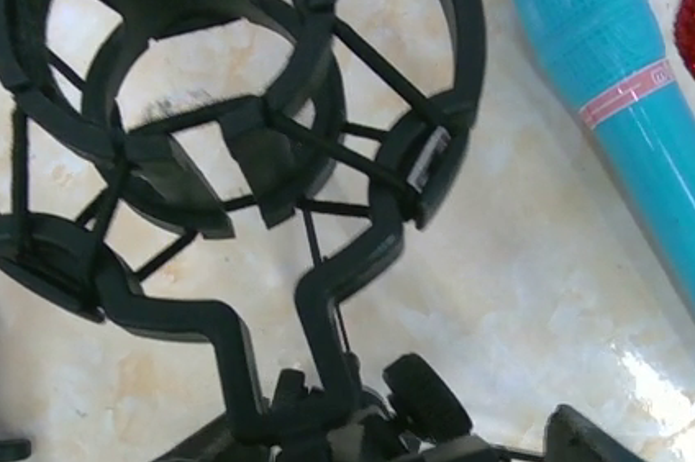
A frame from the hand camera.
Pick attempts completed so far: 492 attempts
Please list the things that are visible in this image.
Black ringed frame, turquoise cylinder, red item, glossy surface
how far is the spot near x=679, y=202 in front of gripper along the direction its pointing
128 mm.
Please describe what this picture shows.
The picture shows a black frame with rings and cords above a glossy, pale marbled surface, with a turquoise cylindrical object bearing a pink band to the right and part of a red item at the upper right edge.
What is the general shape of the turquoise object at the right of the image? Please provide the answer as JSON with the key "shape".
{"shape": "cylindrical"}
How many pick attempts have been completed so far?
492 attempts
